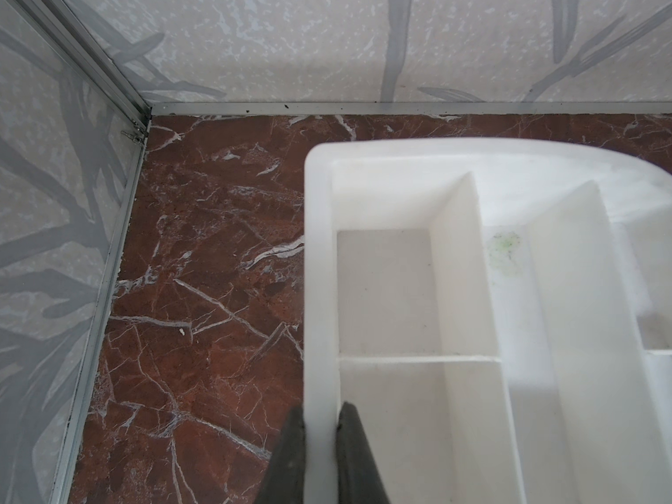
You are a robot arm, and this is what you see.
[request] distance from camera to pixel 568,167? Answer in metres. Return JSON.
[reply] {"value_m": 0.132}
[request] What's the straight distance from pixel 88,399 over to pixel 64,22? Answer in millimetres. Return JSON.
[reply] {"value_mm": 406}
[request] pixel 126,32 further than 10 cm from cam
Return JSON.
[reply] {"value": true}
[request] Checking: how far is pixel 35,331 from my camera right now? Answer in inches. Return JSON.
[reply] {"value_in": 13.0}
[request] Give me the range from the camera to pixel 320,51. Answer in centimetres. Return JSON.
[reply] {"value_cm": 38.0}
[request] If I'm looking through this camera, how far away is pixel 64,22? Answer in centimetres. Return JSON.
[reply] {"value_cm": 32.5}
